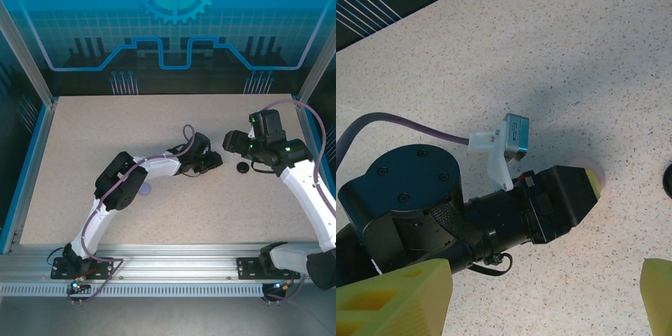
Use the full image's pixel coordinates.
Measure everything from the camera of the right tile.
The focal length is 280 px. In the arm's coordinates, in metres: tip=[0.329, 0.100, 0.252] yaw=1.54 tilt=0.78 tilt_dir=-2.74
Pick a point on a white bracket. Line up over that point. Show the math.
White bracket: at (497, 157)
Going straight down, the gripper lands at: (625, 246)
Gap right in the picture ~ -0.095 m
Gap up in the picture ~ 0.082 m
Picture right, in the arm's axes = (cos(yaw), sin(yaw)) = (cos(1.54), sin(1.54)) = (0.031, 1.000)
Picture up, in the arm's axes = (-sin(yaw), cos(yaw)) = (-1.000, 0.031)
Move = gap right * picture right + gap up * picture up = -0.095 * (0.031, 1.000) + 0.082 * (-1.000, 0.031) = (-0.085, -0.092) m
Target = tip + move = (0.329, 0.100) + (-0.085, -0.092) = (0.244, 0.008) m
Distance to move = sqrt((-0.085)**2 + (-0.092)**2) = 0.125 m
Lined up before the move (within 0.02 m)? 0.125 >= 0.02, so no
